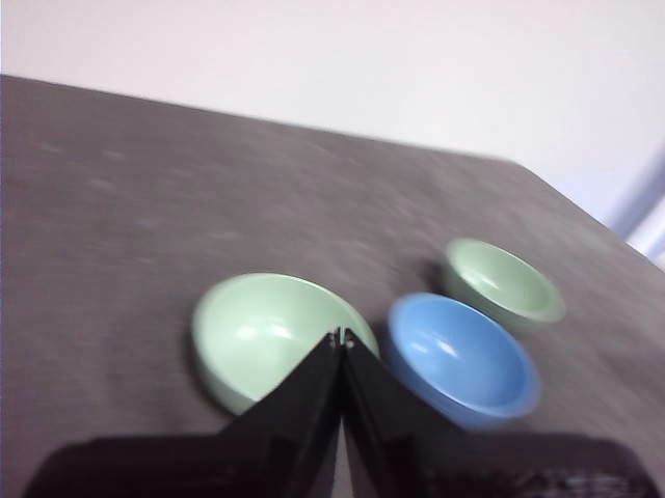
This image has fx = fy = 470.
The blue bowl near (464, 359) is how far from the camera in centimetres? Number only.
47.1

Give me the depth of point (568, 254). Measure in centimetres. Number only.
83.5

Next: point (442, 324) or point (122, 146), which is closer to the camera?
point (442, 324)

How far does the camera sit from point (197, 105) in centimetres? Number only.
77.2

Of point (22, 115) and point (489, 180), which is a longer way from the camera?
point (489, 180)

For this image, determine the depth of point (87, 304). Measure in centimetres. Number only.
38.1

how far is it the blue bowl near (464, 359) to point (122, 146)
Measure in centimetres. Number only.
48.0

